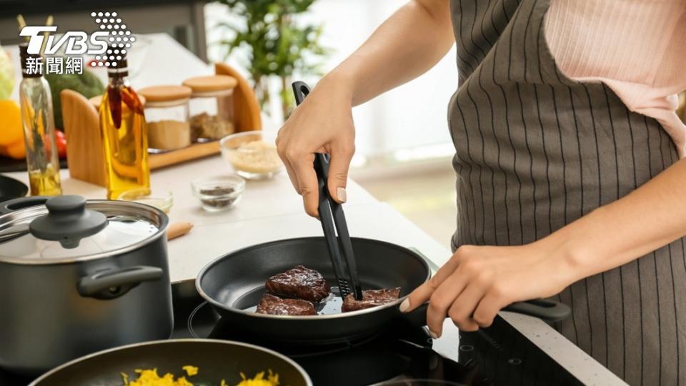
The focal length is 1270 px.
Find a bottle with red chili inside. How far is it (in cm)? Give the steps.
Pixel: (123, 130)
Edge pixels: (116, 46), (127, 189)
Size in pixels = sqrt((127 - 116)**2 + (189 - 46)**2) = 143 px
Real size ~ 23.4 cm
Depth = focal length * real size / size in pixels = 1270 * 23.4 / 143 = 207.8 cm
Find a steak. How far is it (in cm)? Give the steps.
Pixel: (299, 284)
Edge pixels: (266, 281), (330, 288)
Size in pixels = sqrt((330 - 266)**2 + (288 - 281)**2) = 64 px
Real size ~ 7.9 cm
Depth = focal length * real size / size in pixels = 1270 * 7.9 / 64 = 156.8 cm
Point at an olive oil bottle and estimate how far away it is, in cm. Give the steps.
Pixel: (38, 126)
Edge pixels: (26, 44), (46, 194)
Size in pixels = sqrt((46 - 26)**2 + (194 - 44)**2) = 151 px
Real size ~ 24.4 cm
Depth = focal length * real size / size in pixels = 1270 * 24.4 / 151 = 205.2 cm
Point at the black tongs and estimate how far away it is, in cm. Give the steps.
Pixel: (334, 220)
Edge pixels: (299, 81), (357, 299)
Size in pixels = sqrt((357 - 299)**2 + (299 - 81)**2) = 226 px
Real size ~ 28.1 cm
Depth = focal length * real size / size in pixels = 1270 * 28.1 / 226 = 157.9 cm
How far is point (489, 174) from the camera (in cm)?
166.5
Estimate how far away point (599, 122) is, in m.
1.561
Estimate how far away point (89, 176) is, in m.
2.226
